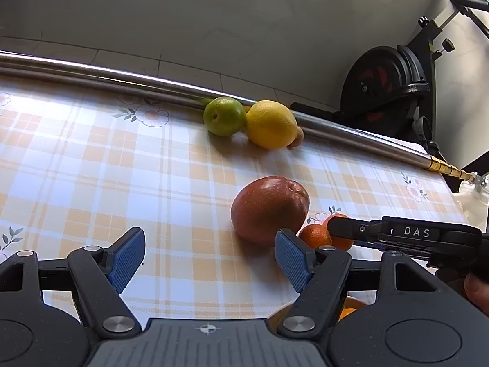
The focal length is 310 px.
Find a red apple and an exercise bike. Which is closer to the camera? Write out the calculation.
Red apple: pixel (270, 208), depth ≈ 23.8 cm
Exercise bike: pixel (390, 89), depth ≈ 108.9 cm
Compare the depths: 23.8 < 108.9
Closer: red apple
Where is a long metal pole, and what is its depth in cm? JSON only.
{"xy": [71, 75], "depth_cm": 32.6}
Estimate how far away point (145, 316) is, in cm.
19.6
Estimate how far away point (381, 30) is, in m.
1.284
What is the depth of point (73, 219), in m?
0.228
